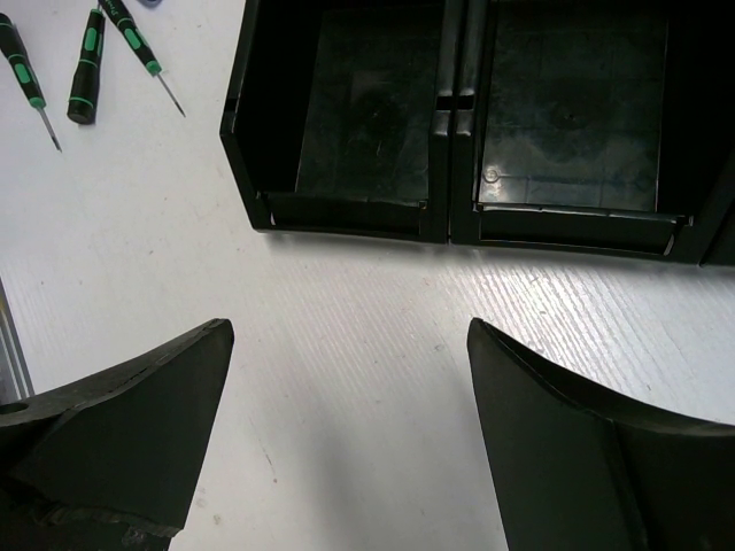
At what distance from the camera does the spot at pixel <532, 408> appear?
[A] 92 cm
[B] 43 cm
[C] 9 cm
[D] 20 cm
-> C
How far would I have to move to get from the spot at pixel <532, 408> to the spot at pixel <268, 373> in a straight line?
[A] 11 cm
[B] 23 cm
-> B
Which one's further back, the spot at pixel <369, 341> or the spot at pixel <178, 449>?
[A] the spot at pixel <369, 341>
[B] the spot at pixel <178, 449>
-> A
